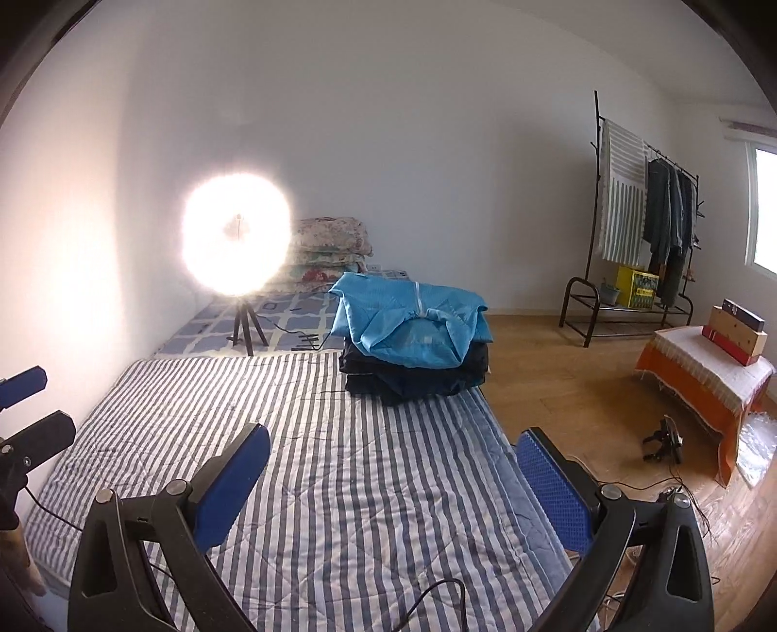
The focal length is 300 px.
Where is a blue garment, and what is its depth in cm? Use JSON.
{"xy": [413, 325], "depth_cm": 55.8}
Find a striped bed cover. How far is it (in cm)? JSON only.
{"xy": [370, 503], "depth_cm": 38.6}
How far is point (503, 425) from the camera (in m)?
1.021
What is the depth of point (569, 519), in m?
0.067
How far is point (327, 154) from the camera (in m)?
1.477
